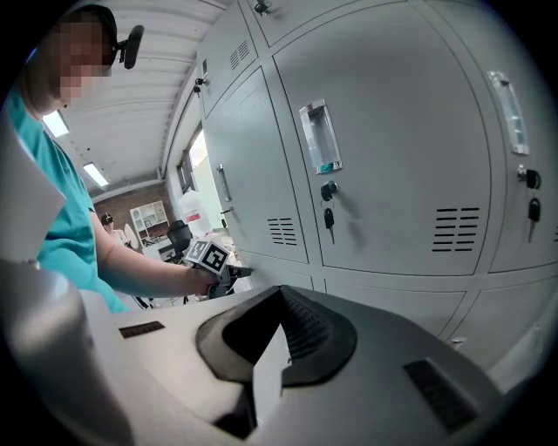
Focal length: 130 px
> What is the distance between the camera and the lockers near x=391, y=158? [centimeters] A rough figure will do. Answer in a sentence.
That's 12 cm.
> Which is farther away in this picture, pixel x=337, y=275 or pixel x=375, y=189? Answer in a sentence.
Pixel x=337, y=275 is further.
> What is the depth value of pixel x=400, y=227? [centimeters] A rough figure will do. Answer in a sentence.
Its depth is about 14 cm.
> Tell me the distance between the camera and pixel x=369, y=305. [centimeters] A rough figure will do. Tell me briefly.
20 cm, roughly.
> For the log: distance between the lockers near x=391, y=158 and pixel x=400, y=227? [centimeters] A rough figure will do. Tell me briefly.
9 cm or so.
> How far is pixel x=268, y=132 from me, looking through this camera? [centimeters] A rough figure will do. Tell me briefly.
22 cm.
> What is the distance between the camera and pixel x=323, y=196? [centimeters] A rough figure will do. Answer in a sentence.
That's 16 cm.
